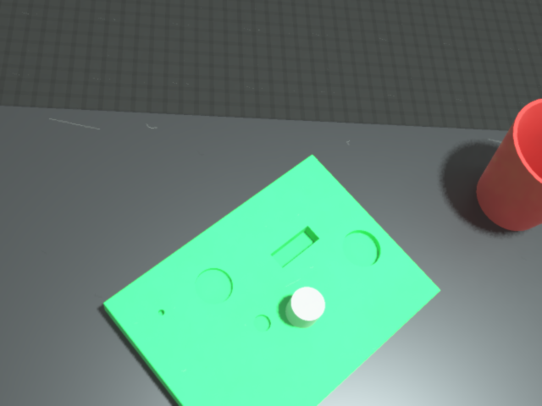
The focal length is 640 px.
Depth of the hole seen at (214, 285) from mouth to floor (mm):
4
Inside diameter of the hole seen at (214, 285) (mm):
27
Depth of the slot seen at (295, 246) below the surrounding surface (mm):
11
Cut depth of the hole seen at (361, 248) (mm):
6
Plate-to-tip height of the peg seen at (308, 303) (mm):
21
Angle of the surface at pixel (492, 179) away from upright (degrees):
9
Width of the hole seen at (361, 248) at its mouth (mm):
31
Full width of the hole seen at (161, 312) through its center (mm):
4
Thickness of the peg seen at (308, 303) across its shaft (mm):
24
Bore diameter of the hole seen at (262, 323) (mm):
12
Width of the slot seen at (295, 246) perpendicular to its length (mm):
14
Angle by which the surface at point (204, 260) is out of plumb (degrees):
90
